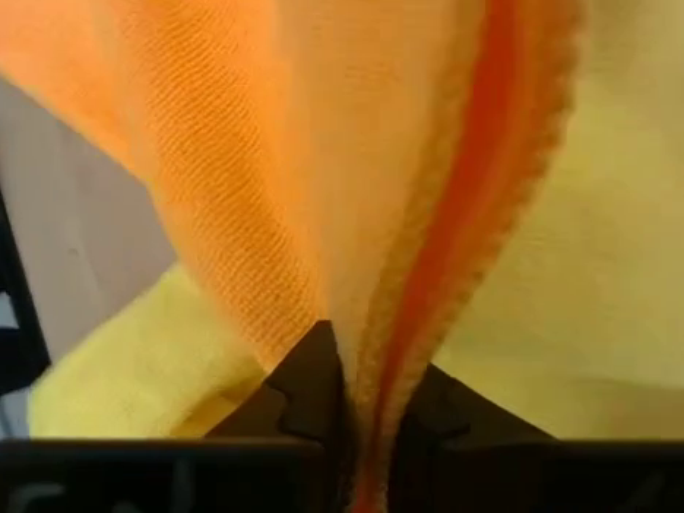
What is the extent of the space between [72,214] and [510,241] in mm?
182

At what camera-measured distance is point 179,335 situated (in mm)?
166

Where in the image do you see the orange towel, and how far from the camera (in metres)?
[281,152], 0.131 metres

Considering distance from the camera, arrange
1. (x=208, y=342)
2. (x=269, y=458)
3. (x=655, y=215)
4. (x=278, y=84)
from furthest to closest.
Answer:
(x=208, y=342) > (x=278, y=84) > (x=655, y=215) > (x=269, y=458)

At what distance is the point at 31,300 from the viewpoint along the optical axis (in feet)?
0.733

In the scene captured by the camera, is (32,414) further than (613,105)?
Yes

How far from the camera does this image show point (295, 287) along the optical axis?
0.409 ft

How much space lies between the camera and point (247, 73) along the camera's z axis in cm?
13.6

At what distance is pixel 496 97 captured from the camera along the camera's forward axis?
0.102 meters

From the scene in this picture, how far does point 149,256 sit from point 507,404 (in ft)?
0.454

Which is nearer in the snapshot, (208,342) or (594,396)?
(594,396)

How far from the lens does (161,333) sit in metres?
0.170

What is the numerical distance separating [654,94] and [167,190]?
0.403 ft

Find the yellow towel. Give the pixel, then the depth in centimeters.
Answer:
[661, 211], 10.5 centimeters

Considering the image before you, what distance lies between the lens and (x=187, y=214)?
0.440 feet

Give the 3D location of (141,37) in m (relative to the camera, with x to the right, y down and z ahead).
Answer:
(-0.063, -0.068, 0.141)

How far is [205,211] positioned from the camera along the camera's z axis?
132 mm

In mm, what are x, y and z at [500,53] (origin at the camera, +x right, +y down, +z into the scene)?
(33, -42, 101)

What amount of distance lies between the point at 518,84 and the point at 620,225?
39 mm
